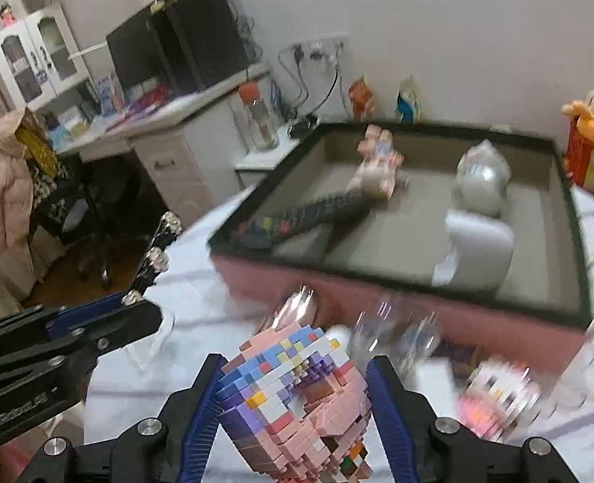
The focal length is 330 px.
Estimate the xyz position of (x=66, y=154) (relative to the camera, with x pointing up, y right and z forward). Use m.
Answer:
(0.515, -1.252, 1.470)

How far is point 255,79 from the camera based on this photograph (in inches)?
48.08

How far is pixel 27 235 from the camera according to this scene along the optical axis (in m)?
1.315

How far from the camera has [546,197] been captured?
0.908ft

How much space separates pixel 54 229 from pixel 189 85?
3.497 feet

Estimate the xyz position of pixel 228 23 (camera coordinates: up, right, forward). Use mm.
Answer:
(853, -257, 1072)

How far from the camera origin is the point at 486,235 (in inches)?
7.84

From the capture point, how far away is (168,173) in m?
1.143

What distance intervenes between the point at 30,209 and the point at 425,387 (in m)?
1.782

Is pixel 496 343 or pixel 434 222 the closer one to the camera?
pixel 496 343

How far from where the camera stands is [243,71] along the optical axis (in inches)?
45.79

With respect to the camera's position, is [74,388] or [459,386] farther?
[459,386]

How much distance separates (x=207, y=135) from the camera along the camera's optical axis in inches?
42.19

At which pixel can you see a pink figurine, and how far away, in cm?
(377, 163), 32.3 cm

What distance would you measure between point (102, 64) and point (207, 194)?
1.552m

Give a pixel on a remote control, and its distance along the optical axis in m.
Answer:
(307, 215), 0.268 m

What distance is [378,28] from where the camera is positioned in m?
0.955

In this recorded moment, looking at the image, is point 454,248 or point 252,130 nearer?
point 454,248

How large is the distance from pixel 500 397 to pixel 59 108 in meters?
2.582
